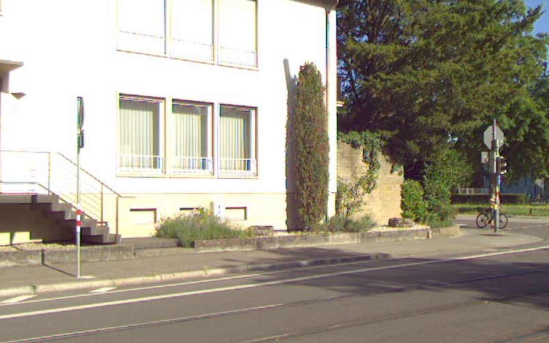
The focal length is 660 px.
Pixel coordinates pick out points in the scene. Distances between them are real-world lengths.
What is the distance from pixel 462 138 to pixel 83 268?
101ft

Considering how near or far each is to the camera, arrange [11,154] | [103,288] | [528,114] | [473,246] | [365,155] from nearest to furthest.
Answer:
[103,288] → [11,154] → [473,246] → [365,155] → [528,114]

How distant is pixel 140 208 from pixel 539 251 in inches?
391

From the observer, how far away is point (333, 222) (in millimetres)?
20336

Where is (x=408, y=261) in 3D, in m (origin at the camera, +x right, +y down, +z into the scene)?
(2.77, 1.79, 13.82)

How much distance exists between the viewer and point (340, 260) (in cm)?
1441

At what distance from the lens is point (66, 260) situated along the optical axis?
1356 cm

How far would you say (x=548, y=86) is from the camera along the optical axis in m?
38.9

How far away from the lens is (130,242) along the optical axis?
1542cm

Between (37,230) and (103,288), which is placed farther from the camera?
(37,230)

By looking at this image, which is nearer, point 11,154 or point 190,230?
point 11,154

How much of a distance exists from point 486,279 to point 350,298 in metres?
2.84

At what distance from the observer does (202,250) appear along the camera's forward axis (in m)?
15.7

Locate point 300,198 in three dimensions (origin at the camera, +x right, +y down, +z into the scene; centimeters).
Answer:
(76, 80, 1991)

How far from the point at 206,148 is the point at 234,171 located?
1.06 meters

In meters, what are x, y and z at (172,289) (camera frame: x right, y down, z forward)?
(-1.57, 1.74, 10.13)

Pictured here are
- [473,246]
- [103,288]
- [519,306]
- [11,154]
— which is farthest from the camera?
[473,246]

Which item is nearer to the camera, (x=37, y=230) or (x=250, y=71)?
(x=37, y=230)

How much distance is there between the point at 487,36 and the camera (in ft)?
76.5

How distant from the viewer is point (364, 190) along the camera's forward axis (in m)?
24.1

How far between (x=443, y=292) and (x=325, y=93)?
12827 millimetres

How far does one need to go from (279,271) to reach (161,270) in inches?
88.4

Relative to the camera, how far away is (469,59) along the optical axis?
22700mm
